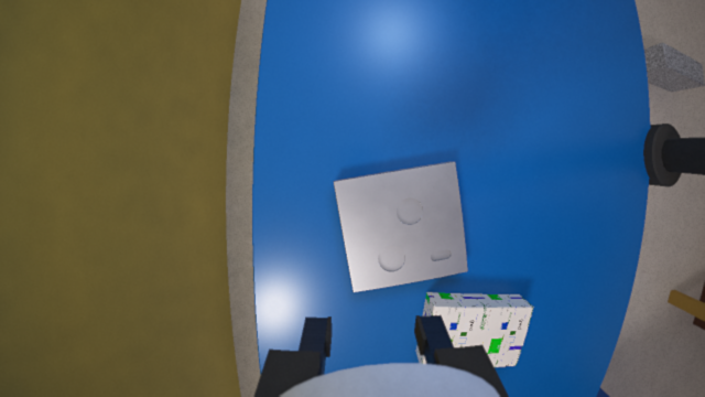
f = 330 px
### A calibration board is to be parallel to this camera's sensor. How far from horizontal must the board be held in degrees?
6 degrees

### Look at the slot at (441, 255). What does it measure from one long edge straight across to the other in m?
0.010 meters

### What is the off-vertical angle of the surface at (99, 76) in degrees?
0 degrees

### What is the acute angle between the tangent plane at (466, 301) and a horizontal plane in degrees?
90 degrees

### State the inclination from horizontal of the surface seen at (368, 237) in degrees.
0 degrees

